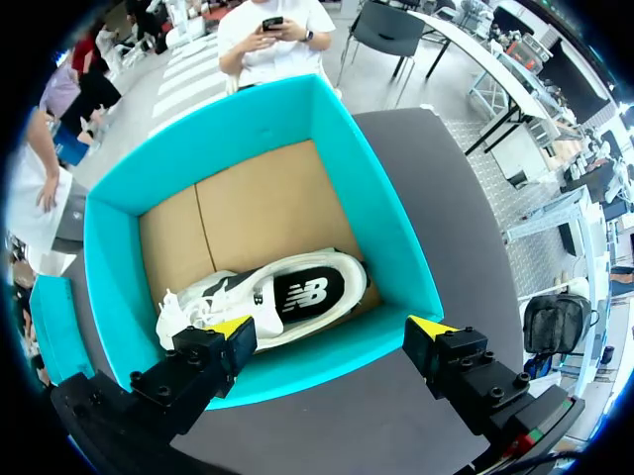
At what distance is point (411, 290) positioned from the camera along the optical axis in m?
0.19

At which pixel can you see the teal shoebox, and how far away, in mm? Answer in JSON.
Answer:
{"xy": [396, 228], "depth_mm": 179}

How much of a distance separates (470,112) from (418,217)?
2.17 meters

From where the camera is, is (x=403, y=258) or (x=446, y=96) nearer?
(x=403, y=258)

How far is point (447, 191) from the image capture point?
0.34m

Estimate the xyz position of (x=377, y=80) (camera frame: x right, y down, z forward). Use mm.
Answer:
(413, -1436, 1391)

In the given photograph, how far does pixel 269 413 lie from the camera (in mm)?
239

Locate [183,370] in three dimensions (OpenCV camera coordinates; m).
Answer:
(-0.052, 0.045, 0.049)

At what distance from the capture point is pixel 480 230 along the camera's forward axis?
33.7 centimetres

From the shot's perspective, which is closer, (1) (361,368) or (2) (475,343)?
(2) (475,343)

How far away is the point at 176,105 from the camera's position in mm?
1097

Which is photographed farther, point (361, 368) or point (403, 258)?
point (361, 368)

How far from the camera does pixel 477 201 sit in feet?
1.15

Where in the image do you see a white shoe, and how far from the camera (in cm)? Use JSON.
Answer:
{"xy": [266, 298], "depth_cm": 17.8}

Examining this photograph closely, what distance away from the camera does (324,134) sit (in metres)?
0.25

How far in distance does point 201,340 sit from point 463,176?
1.549 ft

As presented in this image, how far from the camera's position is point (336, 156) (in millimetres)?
248

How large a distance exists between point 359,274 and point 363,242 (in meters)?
0.11

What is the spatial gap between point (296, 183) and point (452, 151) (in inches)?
13.28
